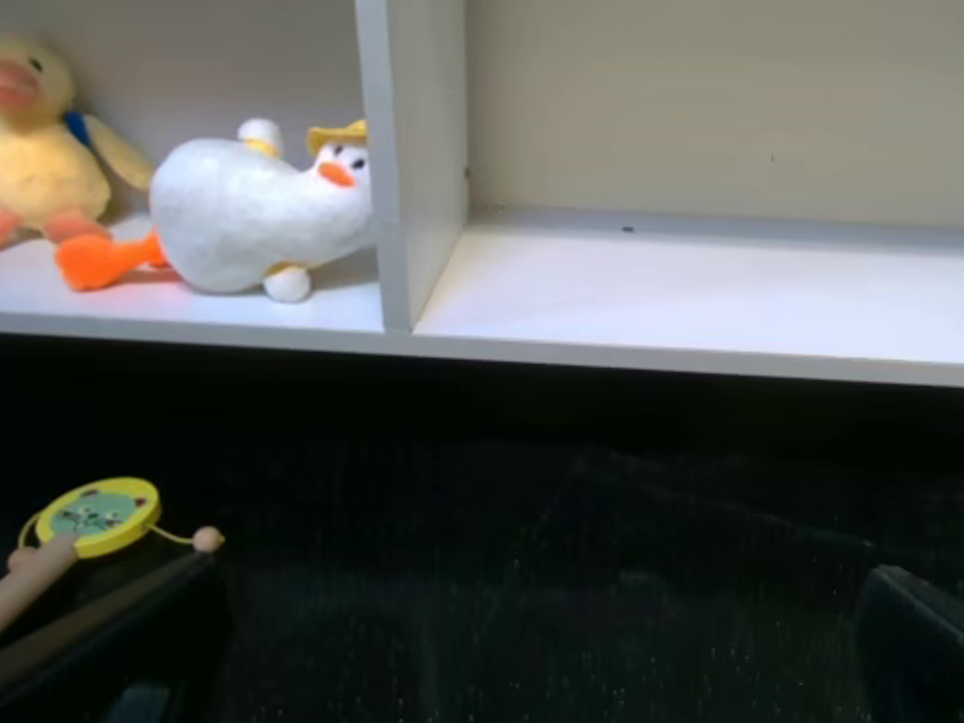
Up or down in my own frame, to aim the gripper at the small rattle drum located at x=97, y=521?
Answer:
Down
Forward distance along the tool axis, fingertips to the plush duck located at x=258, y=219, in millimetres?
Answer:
Approximately 232 mm
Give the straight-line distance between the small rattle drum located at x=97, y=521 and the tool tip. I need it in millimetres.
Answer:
Approximately 293 mm
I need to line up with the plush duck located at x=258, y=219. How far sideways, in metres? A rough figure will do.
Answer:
0.14 m to the left
